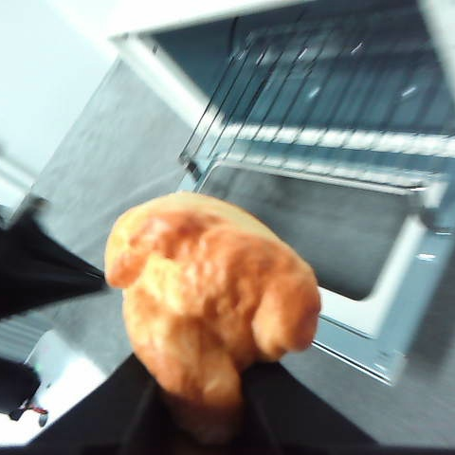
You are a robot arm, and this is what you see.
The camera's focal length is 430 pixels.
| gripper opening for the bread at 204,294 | 4.3 cm. |
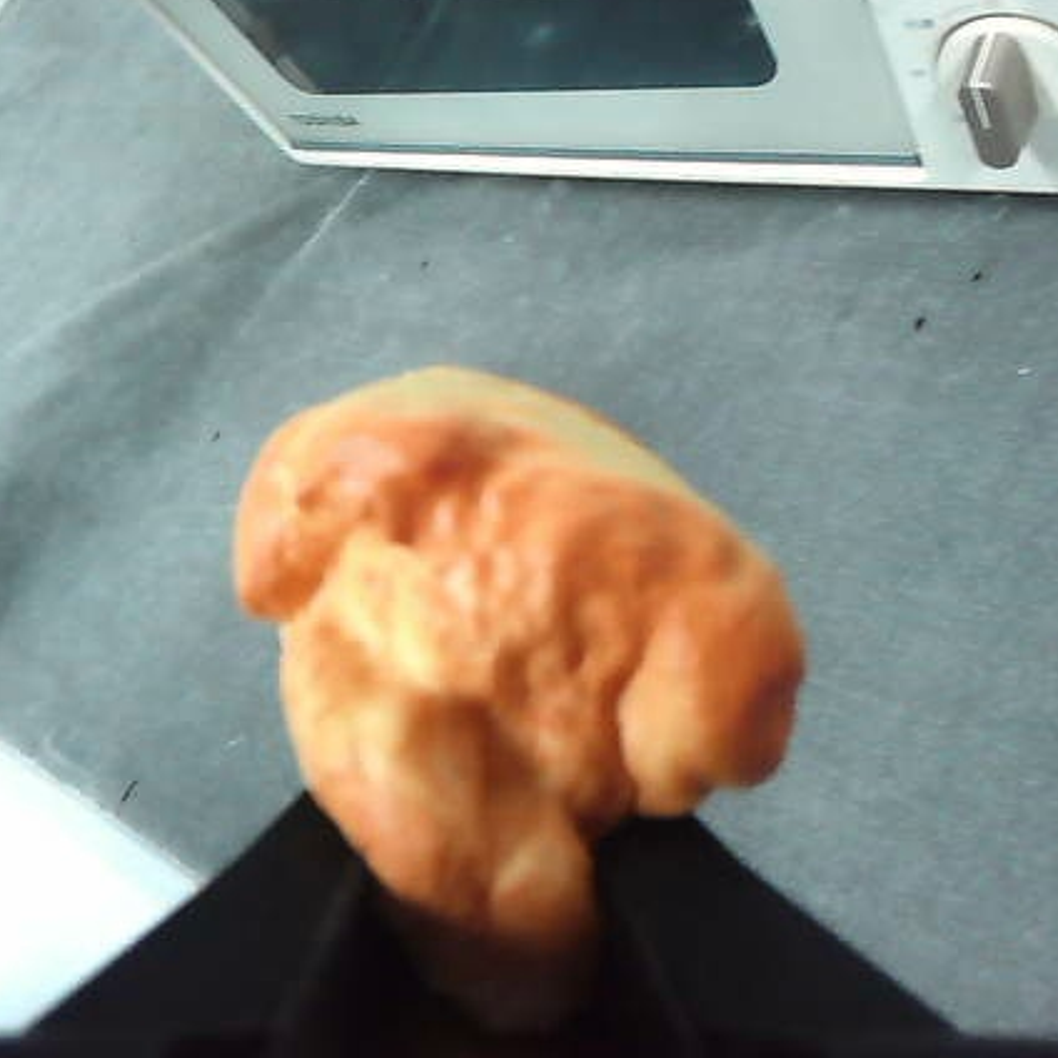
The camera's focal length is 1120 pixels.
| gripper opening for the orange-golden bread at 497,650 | 4.3 cm. |
